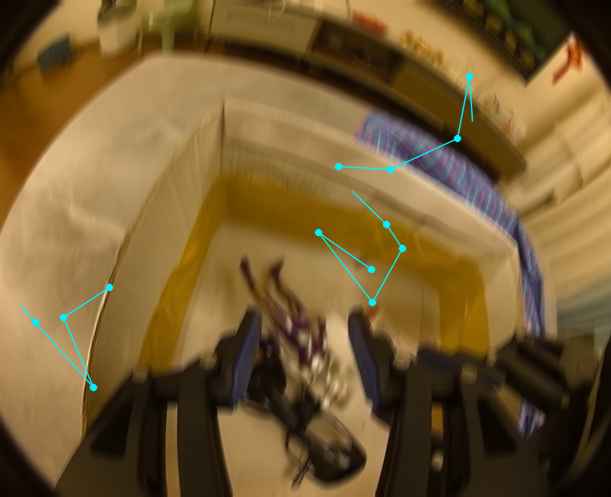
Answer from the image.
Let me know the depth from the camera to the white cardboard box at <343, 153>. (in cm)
10.2 centimetres from the camera.
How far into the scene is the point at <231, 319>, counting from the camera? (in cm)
17.1 centimetres or so.
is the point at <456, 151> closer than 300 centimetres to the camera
Yes.
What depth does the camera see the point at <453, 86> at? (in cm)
It's roughly 84.8 centimetres from the lens.
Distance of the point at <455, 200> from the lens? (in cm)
The camera is 11.0 centimetres from the point at <455, 200>.
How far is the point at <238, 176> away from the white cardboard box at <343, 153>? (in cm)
Roughly 6.3 centimetres.
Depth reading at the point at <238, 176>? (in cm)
That's 13.1 centimetres.
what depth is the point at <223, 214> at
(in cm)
That's 16.7 centimetres.
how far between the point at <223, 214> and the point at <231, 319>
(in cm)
Just about 8.0 centimetres.
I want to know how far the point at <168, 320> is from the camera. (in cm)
Approximately 10.8 centimetres.
